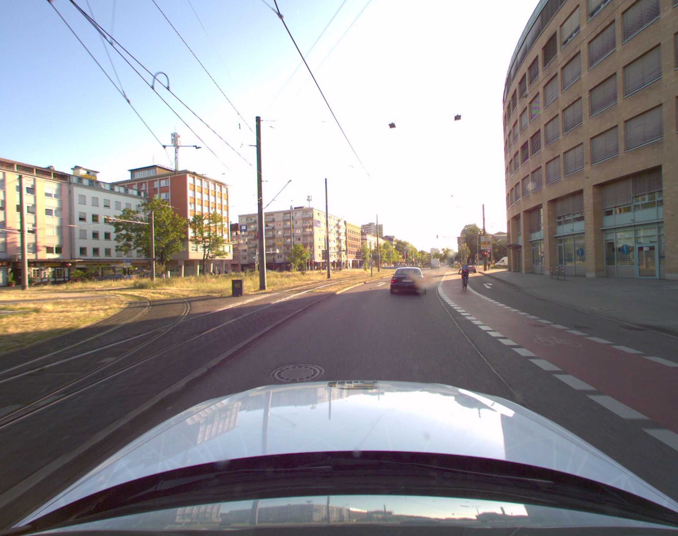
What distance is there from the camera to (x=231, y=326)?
817 cm

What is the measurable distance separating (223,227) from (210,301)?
187 ft

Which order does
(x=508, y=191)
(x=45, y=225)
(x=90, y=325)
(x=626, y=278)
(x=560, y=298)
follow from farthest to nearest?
1. (x=45, y=225)
2. (x=508, y=191)
3. (x=626, y=278)
4. (x=560, y=298)
5. (x=90, y=325)

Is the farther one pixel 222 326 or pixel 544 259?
pixel 544 259

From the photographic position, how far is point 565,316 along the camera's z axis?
29.3 feet

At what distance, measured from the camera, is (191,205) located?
67494 mm

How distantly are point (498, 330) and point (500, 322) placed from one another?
4.07 ft

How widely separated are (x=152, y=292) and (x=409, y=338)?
22.8 m

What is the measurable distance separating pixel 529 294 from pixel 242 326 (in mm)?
14556

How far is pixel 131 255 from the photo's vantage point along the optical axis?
6170 cm

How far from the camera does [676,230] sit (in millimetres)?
16852

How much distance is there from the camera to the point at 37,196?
48.5 m

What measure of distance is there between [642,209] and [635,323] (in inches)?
693

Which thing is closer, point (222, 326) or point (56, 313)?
point (222, 326)

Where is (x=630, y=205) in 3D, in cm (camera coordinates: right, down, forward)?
(1963, -415, 2005)

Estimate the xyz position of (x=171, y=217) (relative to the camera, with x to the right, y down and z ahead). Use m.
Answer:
(-30.38, -8.94, 56.72)

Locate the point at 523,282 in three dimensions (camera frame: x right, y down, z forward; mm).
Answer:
(13432, 1034, 22051)

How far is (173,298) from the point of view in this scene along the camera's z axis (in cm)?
1750

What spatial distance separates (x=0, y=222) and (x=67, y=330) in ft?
181

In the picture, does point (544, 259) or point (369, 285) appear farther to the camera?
point (544, 259)

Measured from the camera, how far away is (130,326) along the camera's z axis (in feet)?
29.1

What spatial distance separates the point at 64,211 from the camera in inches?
2032

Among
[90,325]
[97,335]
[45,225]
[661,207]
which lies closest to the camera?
[97,335]
